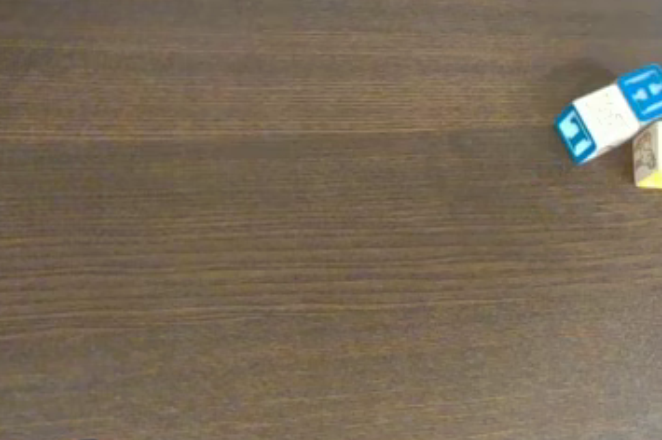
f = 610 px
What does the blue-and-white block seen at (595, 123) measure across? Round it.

4 centimeters

